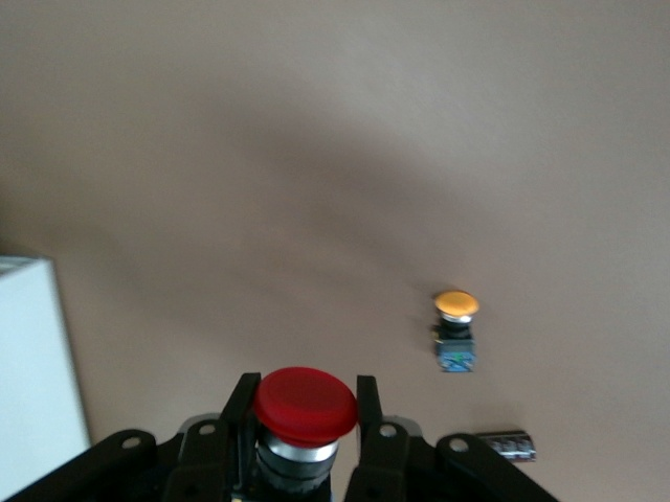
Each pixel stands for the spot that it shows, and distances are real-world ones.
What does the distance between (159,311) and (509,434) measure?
0.432 m

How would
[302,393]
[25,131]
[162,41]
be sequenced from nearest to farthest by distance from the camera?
[302,393], [162,41], [25,131]

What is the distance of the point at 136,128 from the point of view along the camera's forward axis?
40.0 cm

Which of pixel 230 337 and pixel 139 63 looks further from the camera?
pixel 230 337

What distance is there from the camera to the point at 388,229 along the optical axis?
1.351 ft

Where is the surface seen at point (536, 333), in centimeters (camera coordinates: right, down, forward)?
(21.5, 8.7, 43.5)

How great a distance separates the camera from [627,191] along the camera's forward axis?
38.0cm

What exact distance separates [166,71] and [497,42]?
0.992 feet

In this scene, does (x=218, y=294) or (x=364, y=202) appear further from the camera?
(x=218, y=294)

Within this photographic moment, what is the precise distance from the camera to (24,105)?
40.2cm

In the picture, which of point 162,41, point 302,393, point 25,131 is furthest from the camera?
point 25,131

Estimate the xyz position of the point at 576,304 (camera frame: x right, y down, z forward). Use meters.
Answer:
(0.250, 0.055, 0.421)

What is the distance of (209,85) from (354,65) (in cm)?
13.7

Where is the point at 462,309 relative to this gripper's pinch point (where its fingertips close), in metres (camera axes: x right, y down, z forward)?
(0.134, -0.004, 0.237)

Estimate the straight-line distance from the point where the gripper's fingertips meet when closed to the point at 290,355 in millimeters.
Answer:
316

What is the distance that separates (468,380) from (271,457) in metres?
0.372

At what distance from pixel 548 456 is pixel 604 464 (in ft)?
0.220

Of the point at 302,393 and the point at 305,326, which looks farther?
the point at 305,326

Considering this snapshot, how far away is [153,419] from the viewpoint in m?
0.520

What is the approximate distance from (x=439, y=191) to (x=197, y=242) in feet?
0.844

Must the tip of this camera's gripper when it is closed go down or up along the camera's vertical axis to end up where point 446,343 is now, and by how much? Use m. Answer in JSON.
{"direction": "down", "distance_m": 0.034}

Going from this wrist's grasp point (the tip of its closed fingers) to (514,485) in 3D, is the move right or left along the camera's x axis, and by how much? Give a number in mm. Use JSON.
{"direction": "right", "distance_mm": 52}

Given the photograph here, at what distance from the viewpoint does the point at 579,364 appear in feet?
1.451

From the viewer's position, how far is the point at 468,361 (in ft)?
1.384

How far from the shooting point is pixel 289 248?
1.403 ft

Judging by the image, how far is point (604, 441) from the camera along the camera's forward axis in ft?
1.551

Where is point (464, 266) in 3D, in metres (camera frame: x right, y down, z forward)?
(0.131, 0.014, 0.418)
